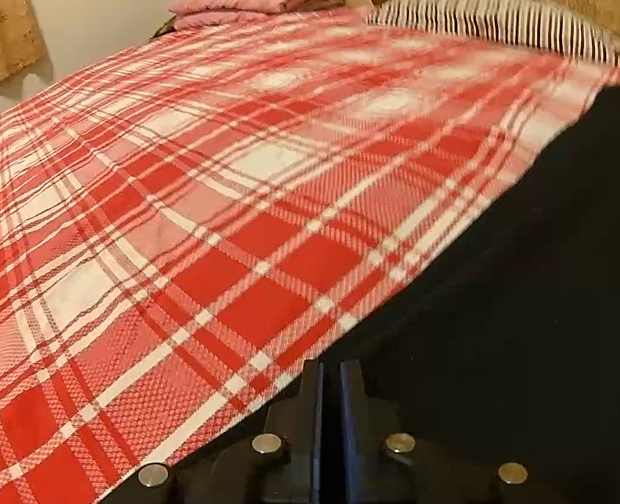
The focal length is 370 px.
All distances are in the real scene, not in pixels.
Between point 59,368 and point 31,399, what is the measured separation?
0.024m

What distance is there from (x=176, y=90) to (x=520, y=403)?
0.529 metres

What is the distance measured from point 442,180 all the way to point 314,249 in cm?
10.6

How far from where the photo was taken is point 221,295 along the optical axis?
0.585 feet

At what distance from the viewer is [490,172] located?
23.9 cm

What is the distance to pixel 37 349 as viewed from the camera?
0.518 feet

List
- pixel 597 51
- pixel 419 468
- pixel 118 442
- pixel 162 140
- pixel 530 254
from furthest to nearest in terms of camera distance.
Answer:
pixel 597 51 → pixel 162 140 → pixel 530 254 → pixel 118 442 → pixel 419 468

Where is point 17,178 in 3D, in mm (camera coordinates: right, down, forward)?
(-362, -97, 341)

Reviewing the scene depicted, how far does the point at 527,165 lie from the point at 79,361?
31.6 cm

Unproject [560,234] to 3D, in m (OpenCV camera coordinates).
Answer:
(0.142, -0.012, 0.174)

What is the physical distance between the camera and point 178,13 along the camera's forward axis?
3.819ft

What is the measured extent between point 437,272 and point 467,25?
0.789 meters

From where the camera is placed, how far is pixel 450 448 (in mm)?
109

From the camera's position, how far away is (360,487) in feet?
0.197

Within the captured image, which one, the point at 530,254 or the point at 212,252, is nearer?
the point at 530,254

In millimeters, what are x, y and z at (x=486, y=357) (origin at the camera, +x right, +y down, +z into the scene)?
(71, 42, 132)

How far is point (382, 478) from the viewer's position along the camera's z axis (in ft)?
0.204

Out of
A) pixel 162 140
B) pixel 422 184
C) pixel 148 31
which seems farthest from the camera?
pixel 148 31

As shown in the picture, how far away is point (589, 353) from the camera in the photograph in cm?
12.2

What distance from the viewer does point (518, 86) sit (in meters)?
0.346

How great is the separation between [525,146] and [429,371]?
213 millimetres

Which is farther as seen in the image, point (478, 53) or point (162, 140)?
point (478, 53)

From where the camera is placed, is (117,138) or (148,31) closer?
(117,138)
